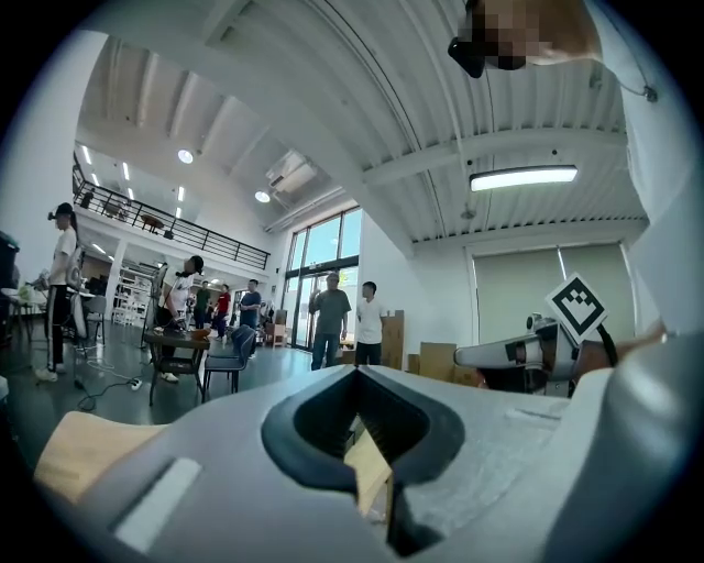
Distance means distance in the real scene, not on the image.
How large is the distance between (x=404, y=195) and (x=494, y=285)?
2.189 m

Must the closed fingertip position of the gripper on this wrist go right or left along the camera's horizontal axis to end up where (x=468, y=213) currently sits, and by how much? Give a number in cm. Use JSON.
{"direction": "right", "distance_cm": 128.8}

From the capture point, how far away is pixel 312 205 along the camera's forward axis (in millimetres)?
4876

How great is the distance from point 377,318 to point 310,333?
2968 mm

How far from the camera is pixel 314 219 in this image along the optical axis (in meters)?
5.251

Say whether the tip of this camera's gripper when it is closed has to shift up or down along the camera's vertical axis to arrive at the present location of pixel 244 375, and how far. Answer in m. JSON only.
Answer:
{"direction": "down", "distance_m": 1.346}

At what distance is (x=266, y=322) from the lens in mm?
4813

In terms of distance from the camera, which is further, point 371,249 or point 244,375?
point 371,249

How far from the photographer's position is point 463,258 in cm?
260.4

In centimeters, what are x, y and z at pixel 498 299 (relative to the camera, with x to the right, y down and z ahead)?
(247.1, 26.8, 231.2)

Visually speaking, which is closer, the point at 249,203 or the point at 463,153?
the point at 463,153

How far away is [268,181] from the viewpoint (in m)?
5.066

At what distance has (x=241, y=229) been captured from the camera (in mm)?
5229

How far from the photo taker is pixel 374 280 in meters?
3.485

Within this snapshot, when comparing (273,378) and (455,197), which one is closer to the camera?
(455,197)

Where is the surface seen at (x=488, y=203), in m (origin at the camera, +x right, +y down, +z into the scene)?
(1.820, -1.083, 1.756)

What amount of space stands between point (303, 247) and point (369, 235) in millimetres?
2783

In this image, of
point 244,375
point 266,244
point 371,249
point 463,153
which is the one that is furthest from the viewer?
point 266,244

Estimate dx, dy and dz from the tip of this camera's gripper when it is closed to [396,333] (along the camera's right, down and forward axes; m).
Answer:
(0.708, 0.787, 2.584)

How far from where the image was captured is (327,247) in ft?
16.382

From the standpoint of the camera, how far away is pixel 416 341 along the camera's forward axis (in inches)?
109.49

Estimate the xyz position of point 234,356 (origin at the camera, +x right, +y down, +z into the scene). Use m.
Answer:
(-1.387, 0.850, 1.606)

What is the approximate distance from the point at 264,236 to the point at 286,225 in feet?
3.392

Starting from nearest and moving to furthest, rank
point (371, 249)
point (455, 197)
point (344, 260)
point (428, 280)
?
point (455, 197)
point (428, 280)
point (371, 249)
point (344, 260)

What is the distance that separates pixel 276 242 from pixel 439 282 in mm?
5929

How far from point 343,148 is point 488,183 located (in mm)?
1381

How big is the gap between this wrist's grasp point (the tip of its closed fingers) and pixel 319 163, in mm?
1636
